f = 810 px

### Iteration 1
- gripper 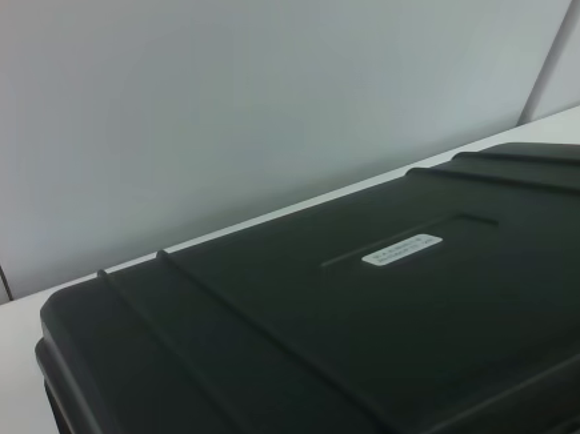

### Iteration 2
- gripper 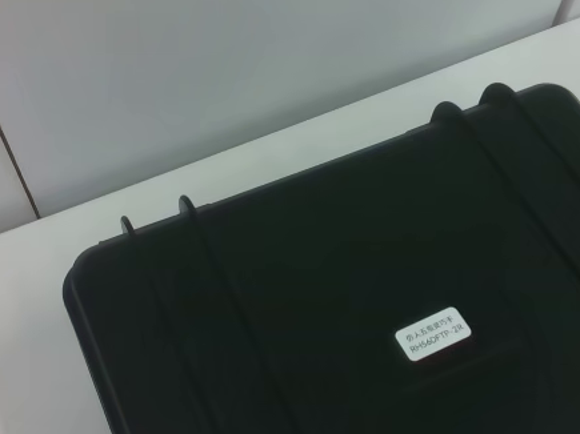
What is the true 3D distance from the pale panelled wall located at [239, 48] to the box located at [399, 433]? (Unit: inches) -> 10.0 inches.
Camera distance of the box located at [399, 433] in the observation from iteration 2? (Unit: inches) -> 12.3 inches.
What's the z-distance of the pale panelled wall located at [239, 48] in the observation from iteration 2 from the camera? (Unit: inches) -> 18.7 inches.
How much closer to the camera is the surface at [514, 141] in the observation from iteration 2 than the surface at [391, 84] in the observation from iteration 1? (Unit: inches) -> 5.3 inches.
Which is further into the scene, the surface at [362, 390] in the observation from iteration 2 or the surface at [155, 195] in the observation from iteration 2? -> The surface at [155, 195] in the observation from iteration 2.
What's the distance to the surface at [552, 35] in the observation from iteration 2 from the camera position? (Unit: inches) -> 23.2 inches.
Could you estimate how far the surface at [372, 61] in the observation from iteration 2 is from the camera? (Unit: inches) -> 21.3 inches.
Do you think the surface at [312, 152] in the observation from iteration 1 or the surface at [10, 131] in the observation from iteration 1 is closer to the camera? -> The surface at [10, 131] in the observation from iteration 1.
